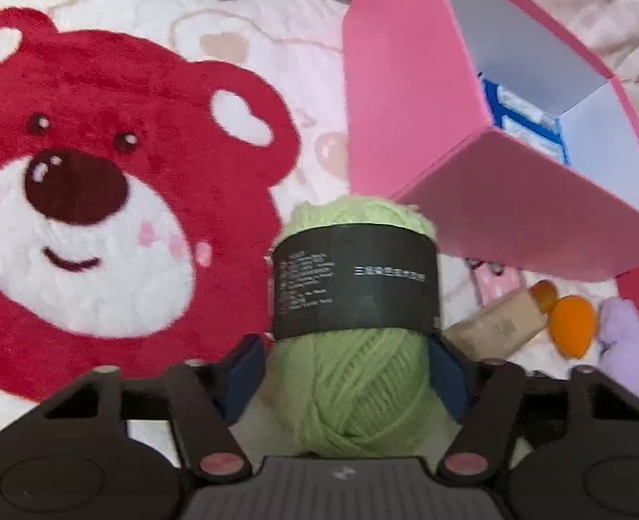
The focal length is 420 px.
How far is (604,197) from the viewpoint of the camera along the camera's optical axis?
0.632ft

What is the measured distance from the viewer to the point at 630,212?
0.21 meters

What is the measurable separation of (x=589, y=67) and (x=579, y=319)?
0.870 ft

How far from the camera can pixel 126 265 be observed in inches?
6.64

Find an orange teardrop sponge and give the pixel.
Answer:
[569, 323]

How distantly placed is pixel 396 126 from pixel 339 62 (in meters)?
0.11

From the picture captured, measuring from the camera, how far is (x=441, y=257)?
0.25 meters

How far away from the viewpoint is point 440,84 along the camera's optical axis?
178 millimetres

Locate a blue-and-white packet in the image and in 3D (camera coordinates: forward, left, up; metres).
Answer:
(527,119), at (0.365, -0.209, 0.143)

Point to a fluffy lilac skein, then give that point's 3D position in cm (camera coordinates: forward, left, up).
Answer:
(625,343), at (29.9, -27.9, -7.7)

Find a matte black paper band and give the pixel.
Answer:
[357,287]

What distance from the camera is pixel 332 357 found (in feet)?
0.42

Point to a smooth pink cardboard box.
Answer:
[449,125]

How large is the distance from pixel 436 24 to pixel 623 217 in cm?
16.6

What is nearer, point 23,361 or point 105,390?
point 105,390

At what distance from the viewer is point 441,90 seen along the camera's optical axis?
17.6cm

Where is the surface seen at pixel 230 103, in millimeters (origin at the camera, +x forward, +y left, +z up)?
(225, 53, 90)

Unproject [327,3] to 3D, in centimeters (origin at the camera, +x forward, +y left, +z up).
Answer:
(30.8, -0.4, 22.1)

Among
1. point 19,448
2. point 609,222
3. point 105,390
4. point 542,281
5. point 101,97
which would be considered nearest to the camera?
point 19,448

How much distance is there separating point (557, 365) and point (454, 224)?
144 mm

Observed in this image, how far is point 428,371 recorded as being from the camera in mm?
133

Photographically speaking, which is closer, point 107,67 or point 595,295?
point 107,67
